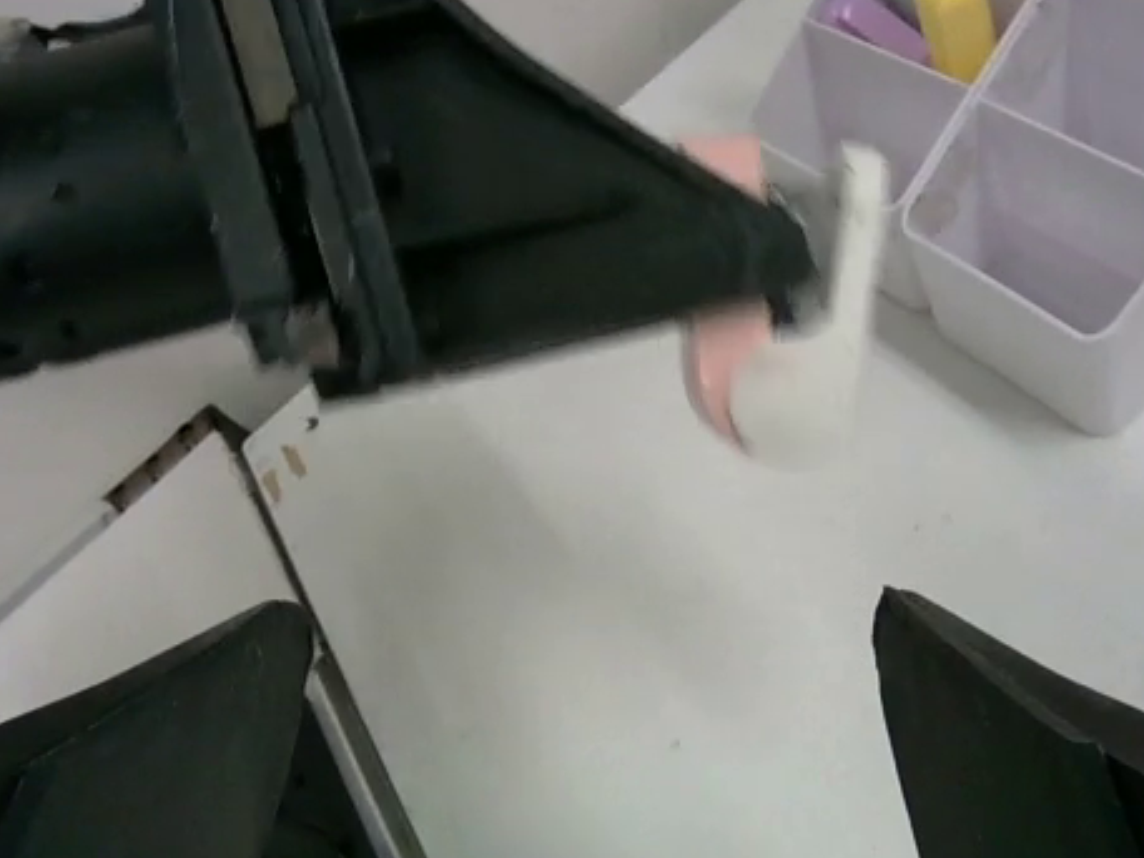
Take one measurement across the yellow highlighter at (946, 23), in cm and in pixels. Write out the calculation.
Physical size ≈ 2.4 cm
Opposite edges: (921, 30), (989, 14)
Size in pixels = sqrt((989 - 921)^2 + (30 - 14)^2) = 70 px
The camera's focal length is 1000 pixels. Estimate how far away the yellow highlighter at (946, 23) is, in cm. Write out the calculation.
Depth = focal length * physical size / size in pixels = 1000 * 2.4 / 70 = 34.3 cm
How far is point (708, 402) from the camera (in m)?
0.20
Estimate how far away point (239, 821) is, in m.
0.12
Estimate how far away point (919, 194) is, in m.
0.37
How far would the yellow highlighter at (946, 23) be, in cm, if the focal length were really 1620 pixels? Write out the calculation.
Depth = focal length * physical size / size in pixels = 1620 * 2.4 / 70 = 55.5 cm
